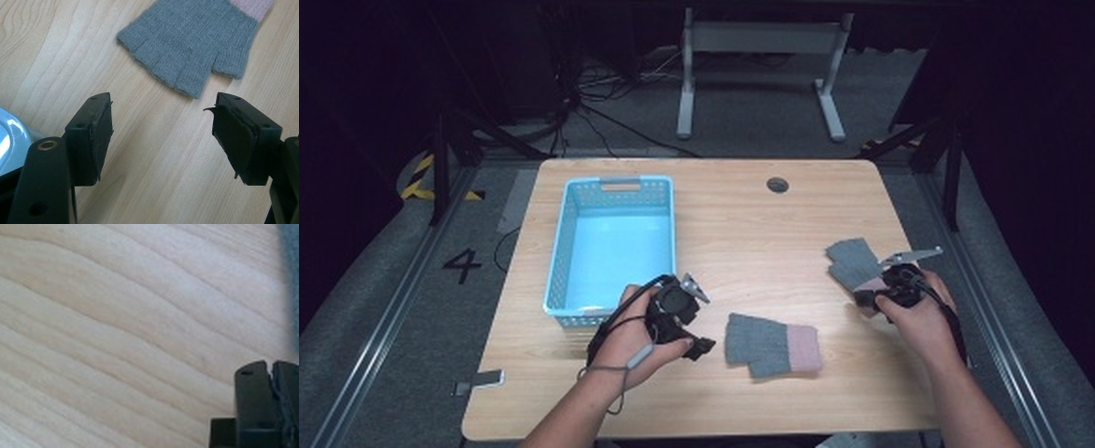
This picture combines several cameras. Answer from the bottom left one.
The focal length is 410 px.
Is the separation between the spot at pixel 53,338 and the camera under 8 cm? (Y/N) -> N
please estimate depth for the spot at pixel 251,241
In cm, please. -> 14.0 cm
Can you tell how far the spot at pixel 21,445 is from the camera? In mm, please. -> 138 mm
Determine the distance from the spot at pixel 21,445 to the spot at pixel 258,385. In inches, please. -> 3.3 in
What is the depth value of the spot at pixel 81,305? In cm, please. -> 15.0 cm
